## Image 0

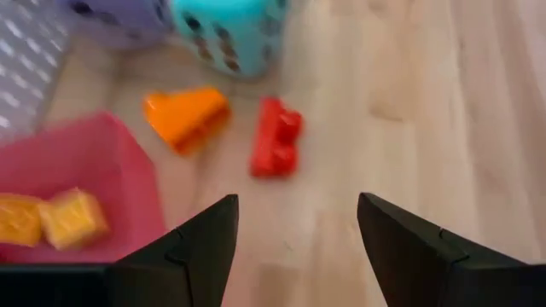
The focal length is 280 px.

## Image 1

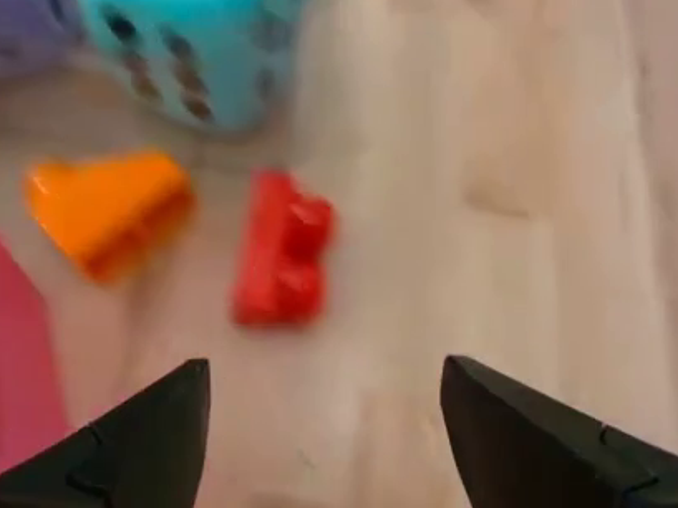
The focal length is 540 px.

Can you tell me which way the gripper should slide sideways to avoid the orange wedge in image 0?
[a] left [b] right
b

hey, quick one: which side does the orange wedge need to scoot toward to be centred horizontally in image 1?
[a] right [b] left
a

